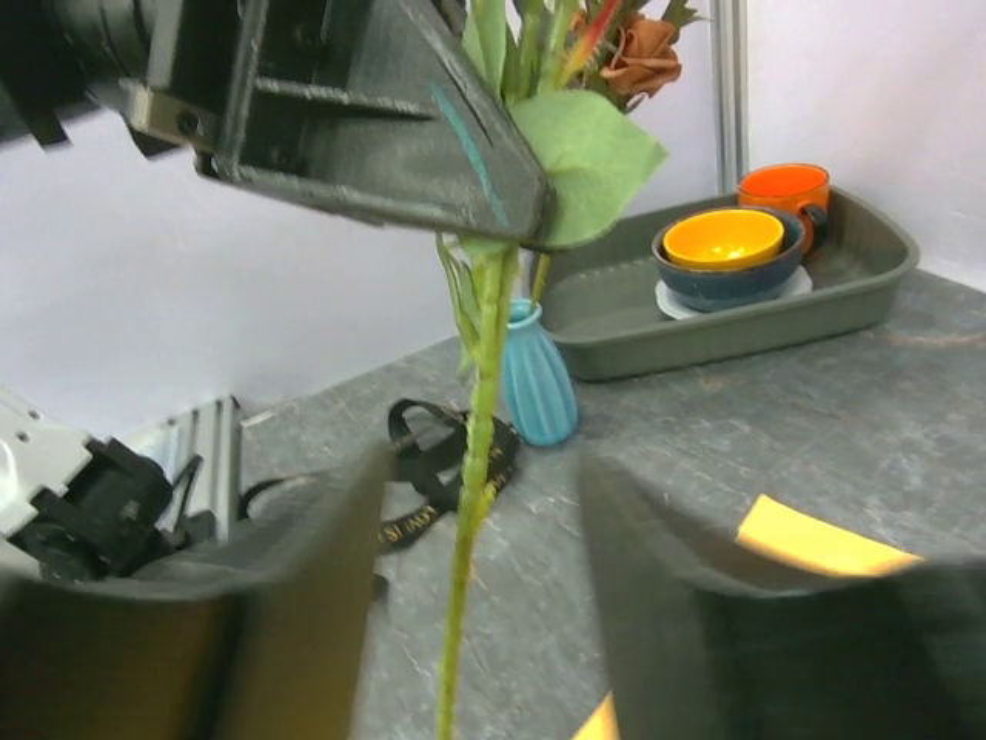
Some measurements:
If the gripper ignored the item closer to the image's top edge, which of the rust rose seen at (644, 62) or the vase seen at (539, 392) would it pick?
the vase
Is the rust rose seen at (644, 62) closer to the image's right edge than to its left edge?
yes
